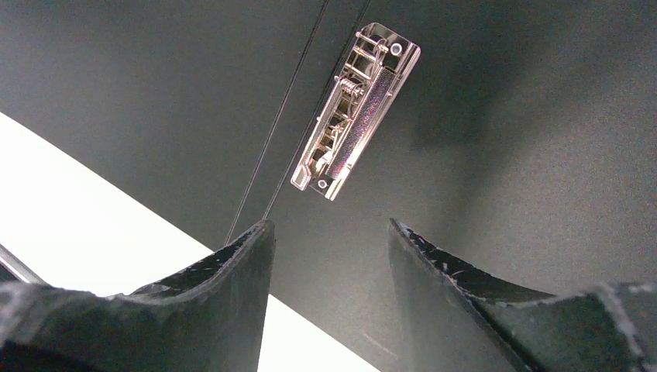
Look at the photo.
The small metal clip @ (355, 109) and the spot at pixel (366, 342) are 16.6 cm apart.
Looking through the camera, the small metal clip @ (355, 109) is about 18.1 cm away.
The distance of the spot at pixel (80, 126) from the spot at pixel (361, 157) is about 24.1 cm.
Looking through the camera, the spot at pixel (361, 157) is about 19.0 cm away.
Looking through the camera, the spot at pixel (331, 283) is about 23.2 cm away.
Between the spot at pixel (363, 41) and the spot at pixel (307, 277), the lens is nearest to the spot at pixel (363, 41).
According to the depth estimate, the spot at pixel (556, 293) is 17.6 cm from the camera.
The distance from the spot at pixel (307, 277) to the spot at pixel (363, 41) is 15.8 cm.
